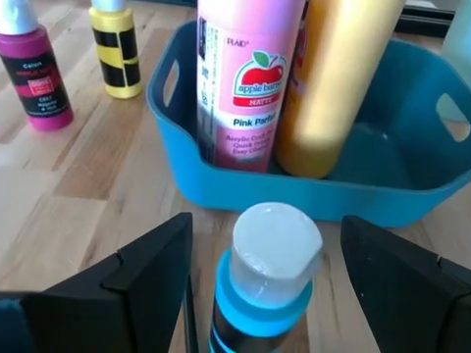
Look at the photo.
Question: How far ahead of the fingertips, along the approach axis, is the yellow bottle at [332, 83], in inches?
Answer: 3.9 in.

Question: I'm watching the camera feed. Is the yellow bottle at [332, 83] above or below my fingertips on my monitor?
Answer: Above.

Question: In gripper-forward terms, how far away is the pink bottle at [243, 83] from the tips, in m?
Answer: 0.062 m.

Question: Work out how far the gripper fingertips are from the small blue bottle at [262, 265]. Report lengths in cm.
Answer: 2.5 cm.

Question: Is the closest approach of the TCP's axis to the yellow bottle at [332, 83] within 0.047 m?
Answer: Nope.

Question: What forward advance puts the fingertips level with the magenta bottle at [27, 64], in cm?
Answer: 13.4 cm.

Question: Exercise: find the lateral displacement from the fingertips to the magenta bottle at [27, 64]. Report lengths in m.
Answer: 0.157 m left.

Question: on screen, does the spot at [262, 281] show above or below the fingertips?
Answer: Below.

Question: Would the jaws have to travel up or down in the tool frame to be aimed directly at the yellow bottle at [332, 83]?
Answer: Up.

